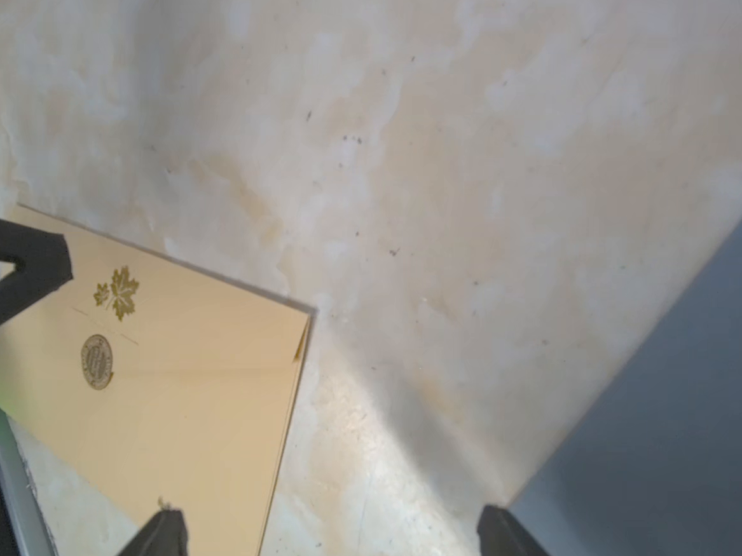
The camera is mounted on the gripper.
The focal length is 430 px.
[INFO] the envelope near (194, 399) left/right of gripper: Left
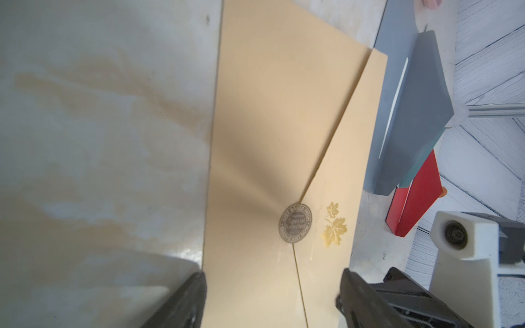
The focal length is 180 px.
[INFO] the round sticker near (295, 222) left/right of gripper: Right
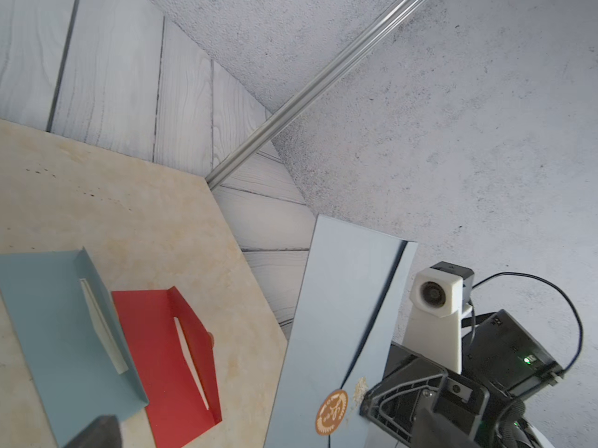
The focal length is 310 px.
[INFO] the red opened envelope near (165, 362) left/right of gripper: Left
